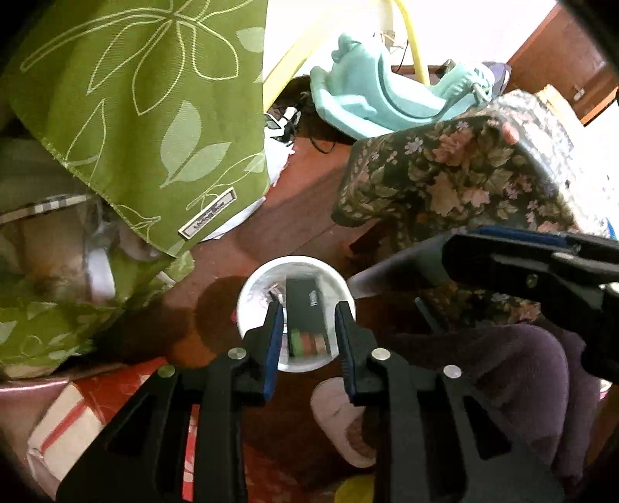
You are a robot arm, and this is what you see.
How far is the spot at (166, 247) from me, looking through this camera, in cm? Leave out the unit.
17.8

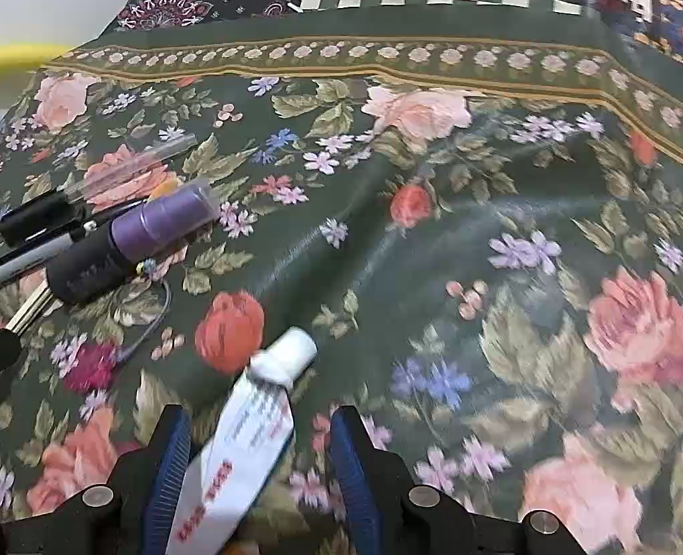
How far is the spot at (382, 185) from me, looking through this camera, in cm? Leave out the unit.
16.1

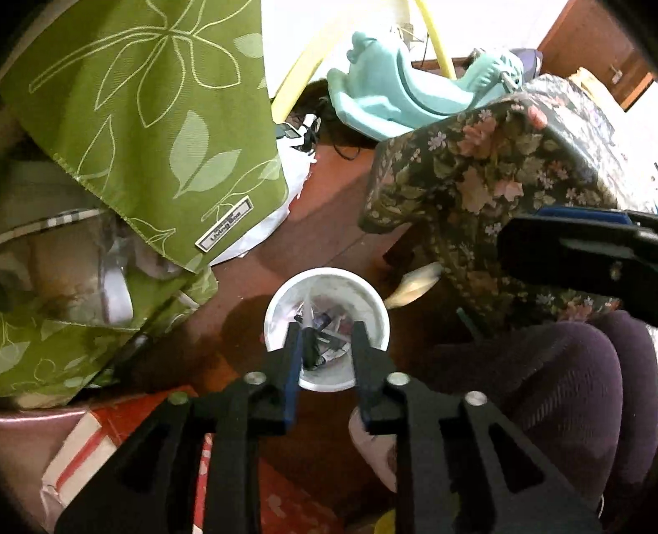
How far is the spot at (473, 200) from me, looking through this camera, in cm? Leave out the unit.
26.9

